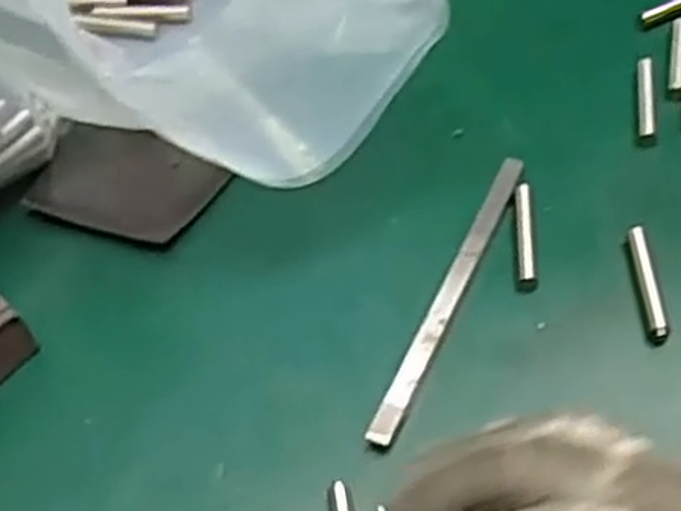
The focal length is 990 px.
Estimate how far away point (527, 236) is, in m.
0.382
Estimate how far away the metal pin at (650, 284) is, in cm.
36.8
